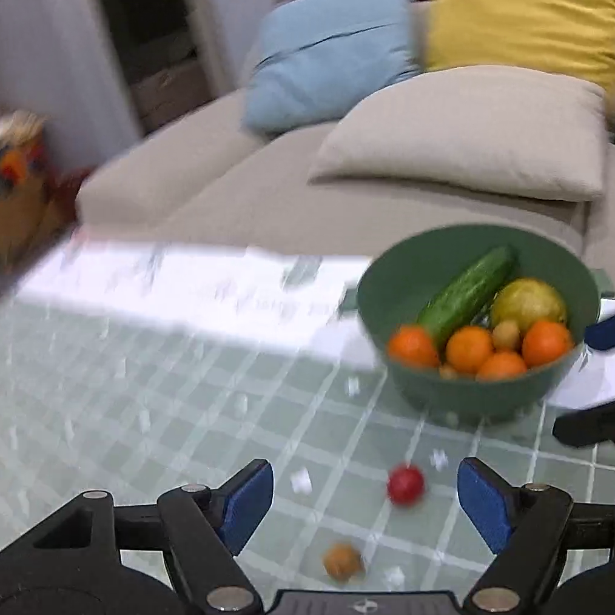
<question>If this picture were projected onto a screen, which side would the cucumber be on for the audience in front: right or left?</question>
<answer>right</answer>
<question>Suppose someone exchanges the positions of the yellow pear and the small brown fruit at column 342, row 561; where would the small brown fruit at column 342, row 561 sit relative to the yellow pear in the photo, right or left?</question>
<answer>right</answer>
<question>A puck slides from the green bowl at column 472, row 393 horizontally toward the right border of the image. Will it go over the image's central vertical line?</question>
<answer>no</answer>
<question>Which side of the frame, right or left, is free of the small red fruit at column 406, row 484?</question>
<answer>left</answer>
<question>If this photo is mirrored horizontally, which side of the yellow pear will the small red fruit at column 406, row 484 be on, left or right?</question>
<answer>right</answer>
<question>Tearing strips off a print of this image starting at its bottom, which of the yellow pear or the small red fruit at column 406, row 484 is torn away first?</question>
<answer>the small red fruit</answer>
